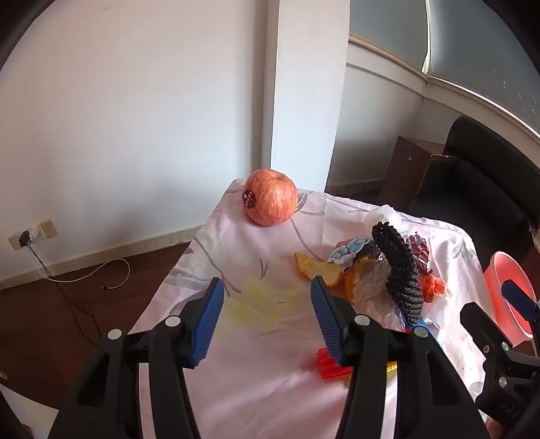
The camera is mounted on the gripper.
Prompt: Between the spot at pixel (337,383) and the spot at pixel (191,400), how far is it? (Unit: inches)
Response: About 5.3 inches.

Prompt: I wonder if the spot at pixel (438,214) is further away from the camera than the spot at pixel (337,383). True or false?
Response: True.

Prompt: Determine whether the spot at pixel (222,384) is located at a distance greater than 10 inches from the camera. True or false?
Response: False.

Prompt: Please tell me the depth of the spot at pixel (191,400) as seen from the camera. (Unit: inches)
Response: About 5.0 inches.

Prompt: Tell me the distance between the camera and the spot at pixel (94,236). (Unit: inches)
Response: About 27.8 inches.

